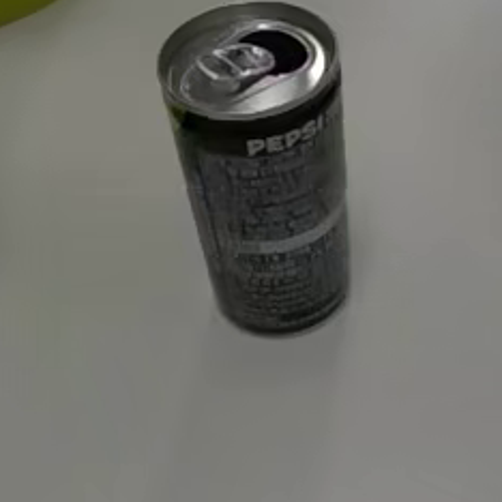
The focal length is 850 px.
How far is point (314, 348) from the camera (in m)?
0.305
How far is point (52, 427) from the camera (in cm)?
29.4
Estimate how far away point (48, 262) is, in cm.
33.9
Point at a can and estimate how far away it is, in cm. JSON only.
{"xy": [256, 114], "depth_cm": 22.8}
